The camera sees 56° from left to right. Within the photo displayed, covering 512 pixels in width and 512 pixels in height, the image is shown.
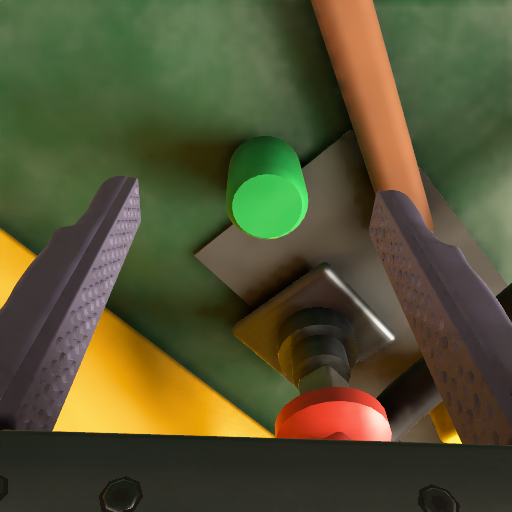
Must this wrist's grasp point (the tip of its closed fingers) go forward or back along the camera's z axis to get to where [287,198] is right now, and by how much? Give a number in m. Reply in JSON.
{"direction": "forward", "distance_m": 0.035}

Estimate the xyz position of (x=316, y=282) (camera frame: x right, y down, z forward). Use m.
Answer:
(0.032, 0.014, 0.255)

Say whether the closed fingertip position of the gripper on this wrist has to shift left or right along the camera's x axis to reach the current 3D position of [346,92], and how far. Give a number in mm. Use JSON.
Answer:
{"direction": "right", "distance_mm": 38}

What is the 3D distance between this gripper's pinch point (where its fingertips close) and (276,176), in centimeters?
3.5

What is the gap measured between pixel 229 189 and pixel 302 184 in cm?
3.1

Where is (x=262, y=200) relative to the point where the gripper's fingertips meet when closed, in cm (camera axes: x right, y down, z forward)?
(0.2, -0.6, 3.6)

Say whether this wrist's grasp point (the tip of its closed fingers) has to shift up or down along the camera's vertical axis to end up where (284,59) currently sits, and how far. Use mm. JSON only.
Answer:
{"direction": "up", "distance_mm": 70}

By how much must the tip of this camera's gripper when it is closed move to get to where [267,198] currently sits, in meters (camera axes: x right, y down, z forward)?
(0.004, -0.007, 0.035)

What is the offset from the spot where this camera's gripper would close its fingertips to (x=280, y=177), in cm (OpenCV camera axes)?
(1.0, -1.5, 3.0)

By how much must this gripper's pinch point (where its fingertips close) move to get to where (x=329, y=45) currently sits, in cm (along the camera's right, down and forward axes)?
(3.0, -6.8, 2.8)

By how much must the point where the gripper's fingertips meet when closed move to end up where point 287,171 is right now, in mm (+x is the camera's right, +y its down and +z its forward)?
(13, -18, 32)

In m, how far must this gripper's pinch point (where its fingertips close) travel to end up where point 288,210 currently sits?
0.041

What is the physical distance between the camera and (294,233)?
25.5cm

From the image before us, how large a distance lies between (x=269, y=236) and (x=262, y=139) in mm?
49

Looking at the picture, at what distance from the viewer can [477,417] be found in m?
0.091

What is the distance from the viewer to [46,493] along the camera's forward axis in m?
0.054

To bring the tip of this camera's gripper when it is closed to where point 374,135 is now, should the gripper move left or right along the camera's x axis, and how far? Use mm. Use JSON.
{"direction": "right", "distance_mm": 52}

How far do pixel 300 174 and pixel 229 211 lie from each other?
3.5cm

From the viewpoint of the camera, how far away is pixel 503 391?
0.087 m

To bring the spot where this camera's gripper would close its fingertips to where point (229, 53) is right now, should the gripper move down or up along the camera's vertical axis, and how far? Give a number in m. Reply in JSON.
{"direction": "up", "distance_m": 0.072}
